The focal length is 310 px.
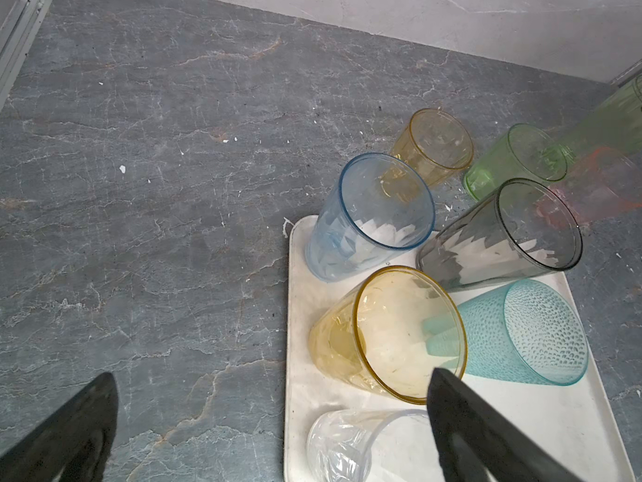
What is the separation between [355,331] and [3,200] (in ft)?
1.226

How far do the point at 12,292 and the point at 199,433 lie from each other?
8.55 inches

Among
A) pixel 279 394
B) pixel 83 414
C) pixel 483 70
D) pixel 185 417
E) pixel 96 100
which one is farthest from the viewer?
pixel 483 70

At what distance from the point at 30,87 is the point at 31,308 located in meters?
0.263

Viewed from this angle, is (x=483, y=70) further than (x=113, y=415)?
Yes

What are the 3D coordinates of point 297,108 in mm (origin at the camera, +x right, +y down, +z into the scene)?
(-37, -186, 453)

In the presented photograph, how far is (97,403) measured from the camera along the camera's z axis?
80 mm

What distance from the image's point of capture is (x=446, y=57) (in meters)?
0.614

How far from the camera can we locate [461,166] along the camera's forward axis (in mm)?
384

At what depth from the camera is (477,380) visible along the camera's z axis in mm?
395

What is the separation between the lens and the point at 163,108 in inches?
14.93

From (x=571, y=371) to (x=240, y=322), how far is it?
0.285 metres

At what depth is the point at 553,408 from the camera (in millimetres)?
416

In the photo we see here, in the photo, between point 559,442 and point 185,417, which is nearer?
point 185,417

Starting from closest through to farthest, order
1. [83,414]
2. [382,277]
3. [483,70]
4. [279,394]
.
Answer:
[83,414] < [382,277] < [279,394] < [483,70]

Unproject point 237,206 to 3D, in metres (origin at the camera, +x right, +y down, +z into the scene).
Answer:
(-0.103, -0.041, 0.370)

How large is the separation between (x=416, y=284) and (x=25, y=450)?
23.3 cm

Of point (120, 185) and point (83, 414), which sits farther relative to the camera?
point (120, 185)

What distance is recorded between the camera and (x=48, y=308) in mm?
270

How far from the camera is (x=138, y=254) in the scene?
313mm

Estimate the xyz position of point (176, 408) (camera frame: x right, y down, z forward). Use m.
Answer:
(-0.135, 0.143, 0.284)

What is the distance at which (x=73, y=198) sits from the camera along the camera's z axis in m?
0.307

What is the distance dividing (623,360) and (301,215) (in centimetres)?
44.9
